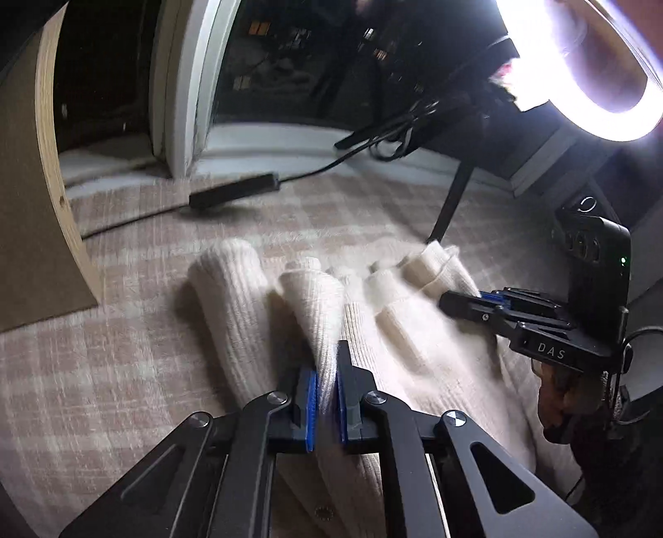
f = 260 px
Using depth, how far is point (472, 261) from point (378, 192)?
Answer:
About 15.3 cm, straight-line.
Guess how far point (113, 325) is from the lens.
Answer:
12.3 cm from the camera.
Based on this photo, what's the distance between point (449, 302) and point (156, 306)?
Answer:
Around 20.1 cm, point to point.
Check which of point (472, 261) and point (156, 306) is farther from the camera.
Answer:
Probably point (472, 261).
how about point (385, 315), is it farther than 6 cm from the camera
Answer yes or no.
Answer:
yes
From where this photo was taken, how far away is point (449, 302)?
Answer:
It's about 16.5 cm away.
